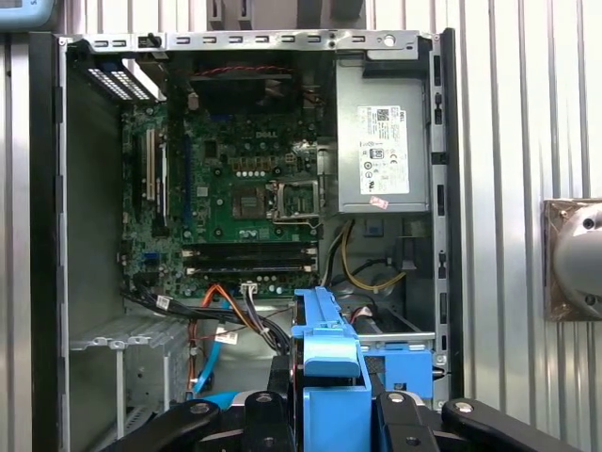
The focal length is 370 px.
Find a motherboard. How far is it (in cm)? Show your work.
Location: (222, 190)
Opposite edges: (123, 199), (319, 204)
Apparent size = √((319 - 123)² + (204 - 199)²) = 196 px
Real size ≈ 24.3 cm
Depth = focal length × real size / apparent size = 370 × 24.3 / 196 = 45.9 cm
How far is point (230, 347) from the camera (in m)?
0.468
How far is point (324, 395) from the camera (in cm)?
11.9
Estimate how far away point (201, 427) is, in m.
0.101
